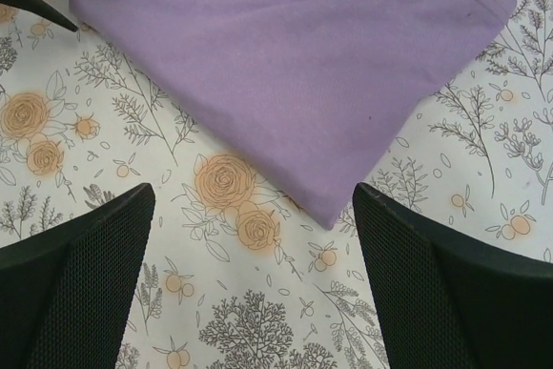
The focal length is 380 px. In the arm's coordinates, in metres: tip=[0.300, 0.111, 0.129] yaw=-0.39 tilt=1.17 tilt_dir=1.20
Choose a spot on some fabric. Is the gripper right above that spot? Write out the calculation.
Fabric: pixel (292, 26)
Going straight down, the gripper lands at: (262, 221)
Gap right in the picture ≈ 0.025 m
Gap up in the picture ≈ 0.153 m
Picture right, in the arm's axes = (cos(yaw), sin(yaw)) = (cos(-0.39), sin(-0.39)) = (0.925, -0.380)
Picture up, in the arm's axes = (-sin(yaw), cos(yaw)) = (0.380, 0.925)
Move = gap right × picture right + gap up × picture up = 0.025 × (0.925, -0.380) + 0.153 × (0.380, 0.925) = (0.081, 0.132) m
New position = tip + move = (0.300, 0.111) + (0.081, 0.132) = (0.381, 0.243) m
Distance to move = √(0.081² + 0.132²) = 0.155 m
Lined up (within 0.02 m)? 0.155 ≥ 0.02, so no
